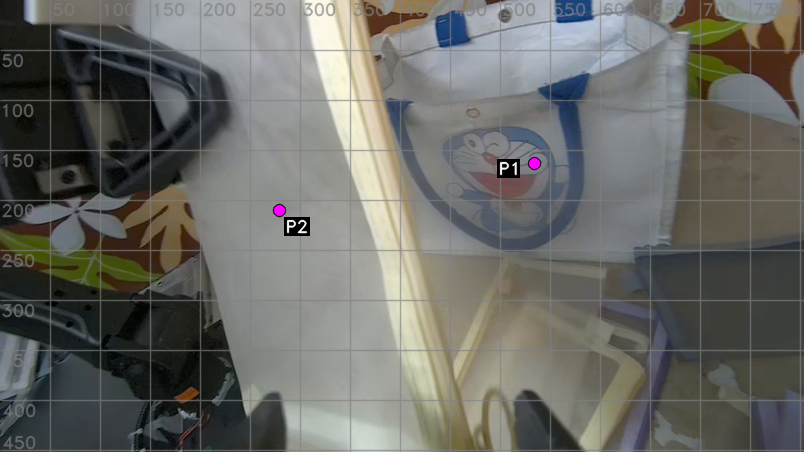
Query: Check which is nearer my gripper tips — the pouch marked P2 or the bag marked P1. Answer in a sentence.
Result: Closer one's the pouch.
